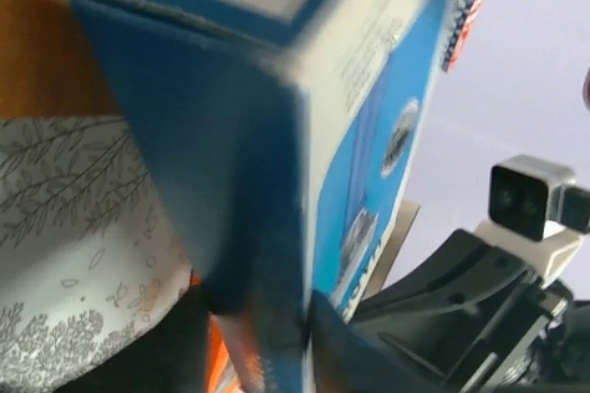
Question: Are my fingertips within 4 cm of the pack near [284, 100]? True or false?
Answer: false

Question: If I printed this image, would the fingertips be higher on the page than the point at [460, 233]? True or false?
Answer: false

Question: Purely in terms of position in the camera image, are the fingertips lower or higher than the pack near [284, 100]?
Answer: lower

